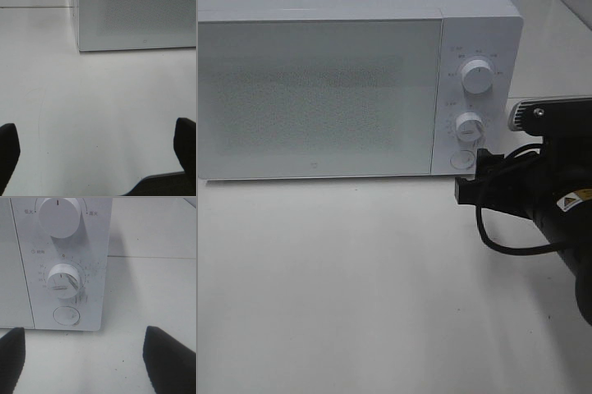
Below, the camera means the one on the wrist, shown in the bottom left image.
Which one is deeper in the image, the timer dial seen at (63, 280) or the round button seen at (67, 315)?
The round button, by depth.

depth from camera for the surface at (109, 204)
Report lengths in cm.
Roughly 18.9 cm from the viewpoint.

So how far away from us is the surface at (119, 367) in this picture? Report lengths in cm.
The surface at (119, 367) sits about 27.5 cm away.

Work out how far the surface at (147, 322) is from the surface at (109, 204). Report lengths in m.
It's about 0.211 m.

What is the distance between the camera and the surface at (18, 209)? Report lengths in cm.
18.9 cm or so.

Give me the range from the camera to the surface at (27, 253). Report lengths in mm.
The camera is 218 mm from the surface at (27, 253).

